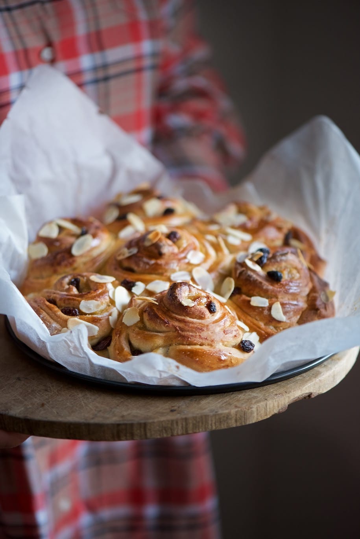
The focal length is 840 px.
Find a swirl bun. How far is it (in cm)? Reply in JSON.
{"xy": [180, 330], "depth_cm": 59.2}
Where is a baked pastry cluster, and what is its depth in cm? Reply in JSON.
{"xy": [176, 280], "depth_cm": 65.5}
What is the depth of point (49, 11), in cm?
83.6
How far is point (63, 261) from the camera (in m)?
0.682
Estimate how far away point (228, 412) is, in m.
0.557
